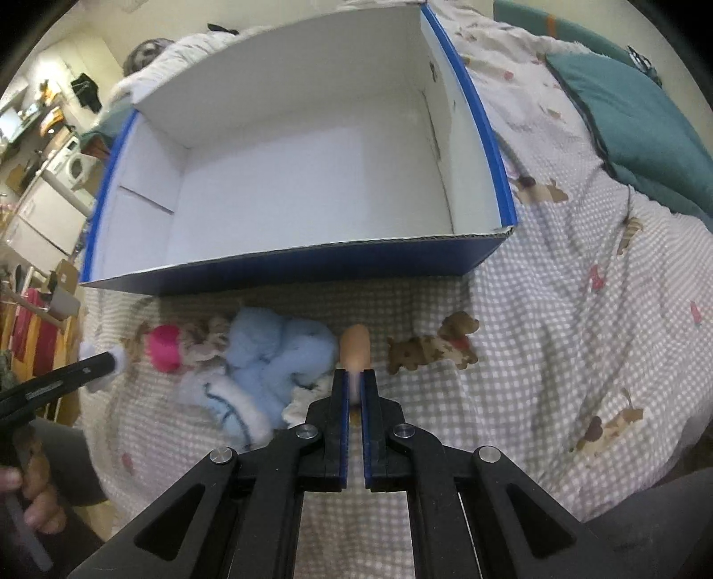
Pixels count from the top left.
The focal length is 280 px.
Given the spot at (219, 427) and the spot at (385, 488), the farther one from the lens is the spot at (219, 427).
Between the spot at (181, 188) and the spot at (151, 465), the one that lies farther from the camera is the spot at (181, 188).
The segment joining the spot at (385, 488) and the spot at (320, 369) has a length of 10.2 cm.
